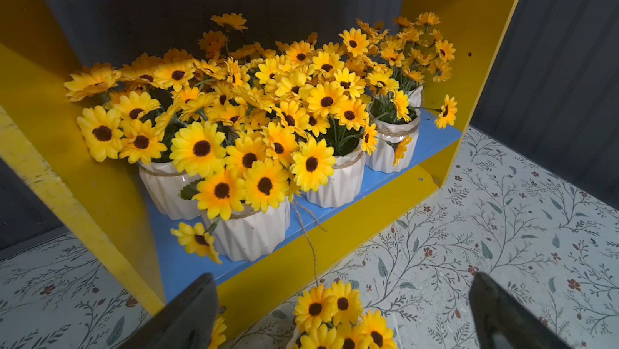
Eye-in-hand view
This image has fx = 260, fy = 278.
**Would an arrow drawn from the gripper pointing toward the sunflower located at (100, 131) aim to the right or left?**
Left.

**Once the photo is flipped top to bottom, which side of the frame holds the white ribbed pot located at (163, 181), right or left?**
Left.

**Which side border of the image, left or right, has less space between it and the sunflower?**
Left.

